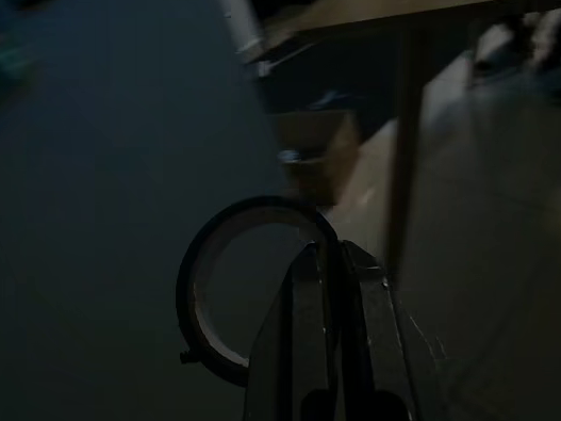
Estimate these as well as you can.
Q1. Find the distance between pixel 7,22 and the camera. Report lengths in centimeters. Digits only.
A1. 41.2

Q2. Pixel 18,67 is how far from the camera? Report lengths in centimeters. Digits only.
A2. 42.6

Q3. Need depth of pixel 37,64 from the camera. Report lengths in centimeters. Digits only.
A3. 43.9

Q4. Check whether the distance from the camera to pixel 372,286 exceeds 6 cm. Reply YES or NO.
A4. YES

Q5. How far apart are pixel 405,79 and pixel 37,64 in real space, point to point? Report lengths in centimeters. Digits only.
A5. 47.2

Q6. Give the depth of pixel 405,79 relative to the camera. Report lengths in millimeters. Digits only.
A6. 638

